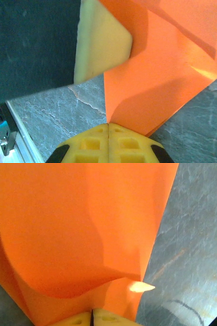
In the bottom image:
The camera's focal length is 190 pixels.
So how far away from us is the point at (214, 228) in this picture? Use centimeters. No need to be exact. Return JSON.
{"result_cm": 23}

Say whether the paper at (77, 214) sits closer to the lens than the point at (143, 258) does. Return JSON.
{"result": true}

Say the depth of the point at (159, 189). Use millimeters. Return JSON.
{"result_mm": 113}

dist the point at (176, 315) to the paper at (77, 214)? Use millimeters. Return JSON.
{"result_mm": 177}

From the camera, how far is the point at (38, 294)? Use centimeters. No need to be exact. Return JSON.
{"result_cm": 7}

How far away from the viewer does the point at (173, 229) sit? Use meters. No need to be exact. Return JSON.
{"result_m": 0.14}

